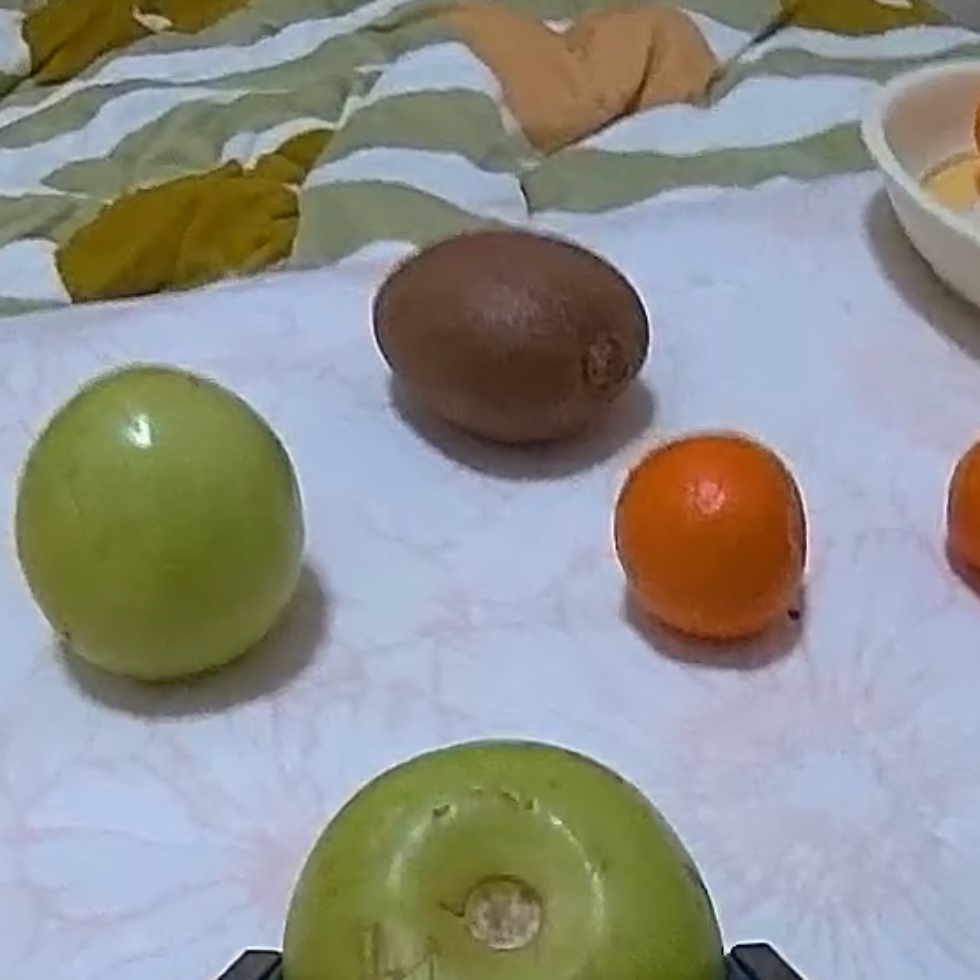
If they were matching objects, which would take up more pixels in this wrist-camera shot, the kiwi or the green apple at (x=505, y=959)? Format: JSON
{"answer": "the green apple"}

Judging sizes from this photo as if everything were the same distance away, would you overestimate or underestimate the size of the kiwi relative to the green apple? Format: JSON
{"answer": "underestimate"}

